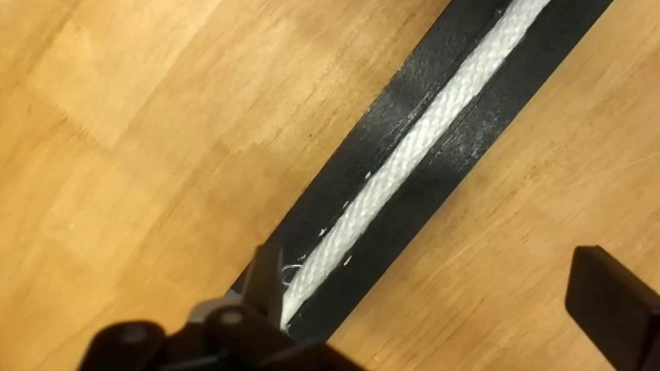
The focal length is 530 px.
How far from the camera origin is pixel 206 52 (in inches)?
14.58

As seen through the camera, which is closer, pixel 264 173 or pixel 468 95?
pixel 468 95

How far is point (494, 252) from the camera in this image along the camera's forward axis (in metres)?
0.363

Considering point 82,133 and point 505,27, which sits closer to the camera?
point 505,27

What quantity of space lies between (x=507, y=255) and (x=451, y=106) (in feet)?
0.404

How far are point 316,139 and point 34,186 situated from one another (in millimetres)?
215

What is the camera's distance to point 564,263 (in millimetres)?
358

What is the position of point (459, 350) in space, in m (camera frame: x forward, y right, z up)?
(0.374, 0.092, -0.117)

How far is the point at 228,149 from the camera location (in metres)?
0.377

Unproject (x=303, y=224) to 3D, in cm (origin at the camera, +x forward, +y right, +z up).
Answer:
(31.6, -1.6, -2.3)

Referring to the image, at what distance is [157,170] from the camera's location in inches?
15.15

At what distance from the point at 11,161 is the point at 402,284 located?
0.301 metres

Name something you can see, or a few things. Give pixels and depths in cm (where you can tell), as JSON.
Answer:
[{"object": "rope", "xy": [443, 110]}, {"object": "board", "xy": [458, 147], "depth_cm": 30.0}]

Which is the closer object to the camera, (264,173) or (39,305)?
(264,173)

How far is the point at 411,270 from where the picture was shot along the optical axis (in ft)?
1.217

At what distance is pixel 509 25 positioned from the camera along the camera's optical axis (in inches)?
11.43

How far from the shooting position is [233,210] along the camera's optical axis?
15.03 inches

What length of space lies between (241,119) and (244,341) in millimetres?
282
